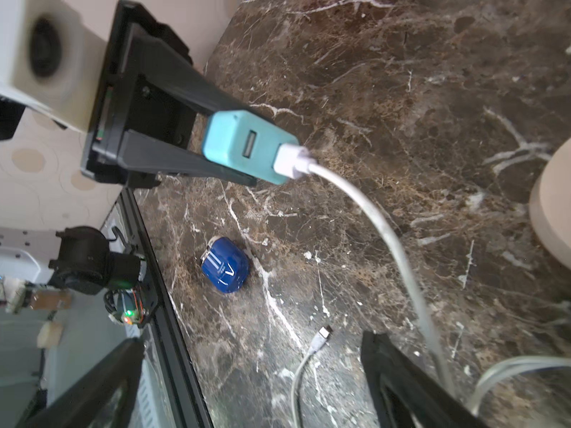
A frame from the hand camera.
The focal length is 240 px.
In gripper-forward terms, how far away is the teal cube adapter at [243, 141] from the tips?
0.052 metres
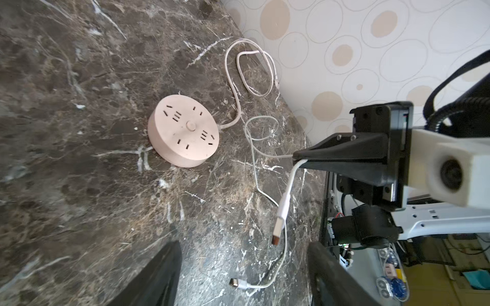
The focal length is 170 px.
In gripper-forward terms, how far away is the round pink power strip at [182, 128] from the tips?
0.166 metres
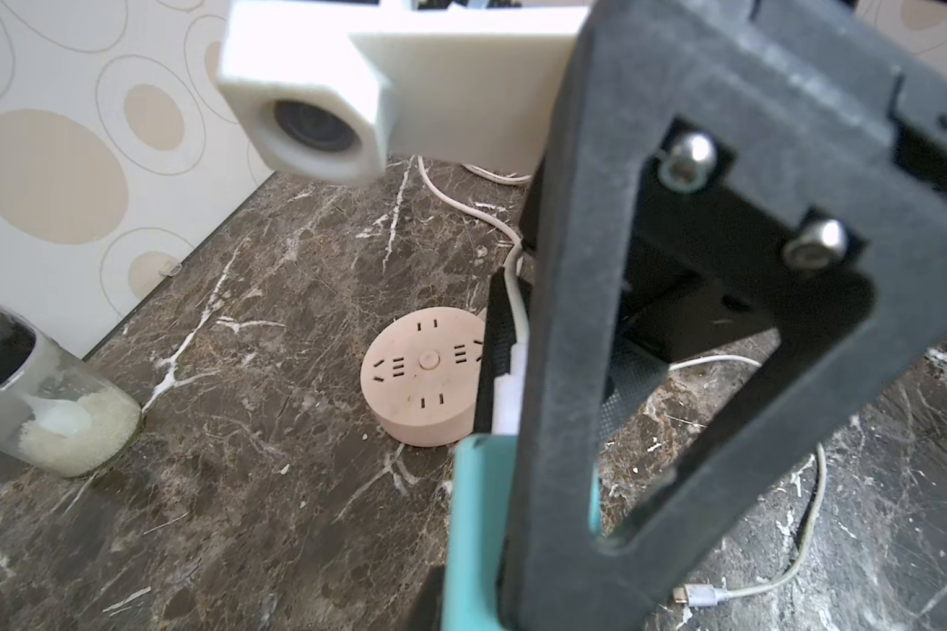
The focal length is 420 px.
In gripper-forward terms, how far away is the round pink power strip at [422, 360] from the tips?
0.203 metres
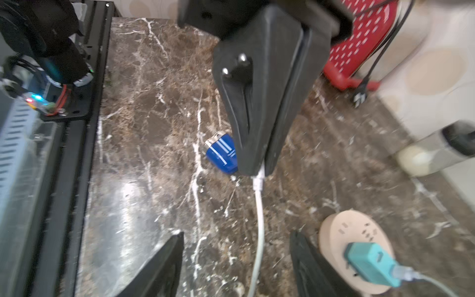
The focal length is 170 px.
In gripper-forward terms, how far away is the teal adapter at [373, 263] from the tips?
0.056 metres
